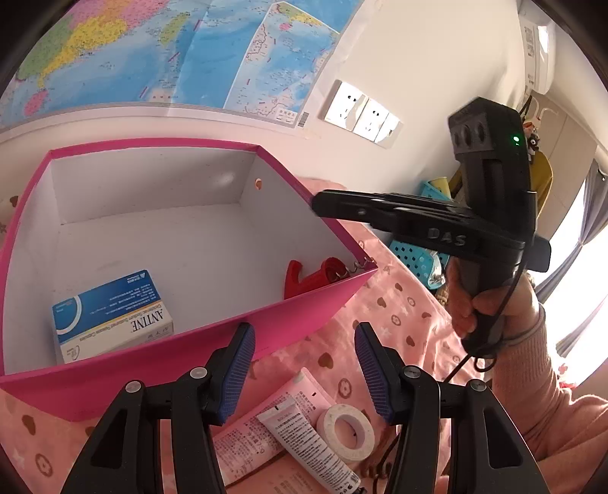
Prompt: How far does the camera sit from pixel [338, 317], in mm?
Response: about 281 mm

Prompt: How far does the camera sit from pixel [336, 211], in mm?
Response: about 147 mm

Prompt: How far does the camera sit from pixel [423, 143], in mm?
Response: about 582 mm

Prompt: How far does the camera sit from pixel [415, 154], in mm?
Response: about 597 mm

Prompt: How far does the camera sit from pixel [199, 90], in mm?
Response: about 209 mm

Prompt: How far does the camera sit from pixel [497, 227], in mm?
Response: about 107 mm

